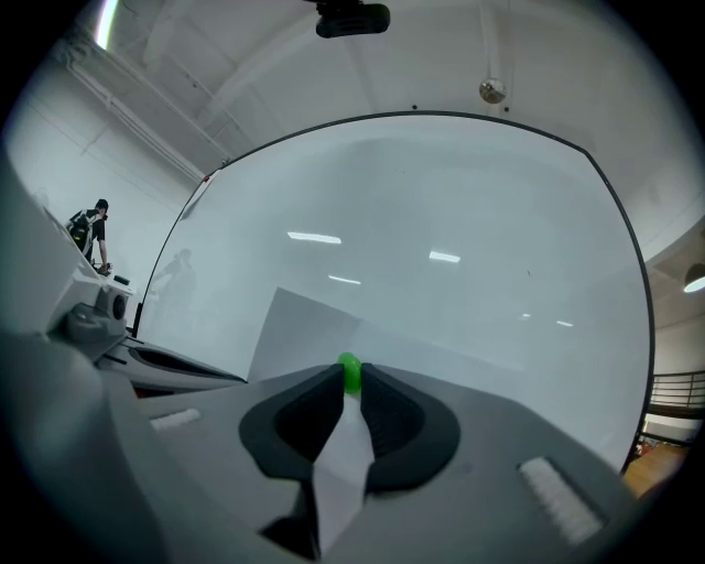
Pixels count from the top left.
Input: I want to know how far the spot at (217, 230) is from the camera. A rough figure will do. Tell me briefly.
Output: Approximately 26 centimeters.
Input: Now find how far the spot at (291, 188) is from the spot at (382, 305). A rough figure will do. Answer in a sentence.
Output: They're about 21 centimeters apart.
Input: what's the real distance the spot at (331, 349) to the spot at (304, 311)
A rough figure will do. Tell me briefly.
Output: Close to 4 centimeters.
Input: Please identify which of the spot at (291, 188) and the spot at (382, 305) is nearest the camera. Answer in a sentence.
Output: I'd say the spot at (382, 305).
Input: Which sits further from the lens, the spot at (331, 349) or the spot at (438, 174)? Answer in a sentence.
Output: The spot at (438, 174) is the more distant one.
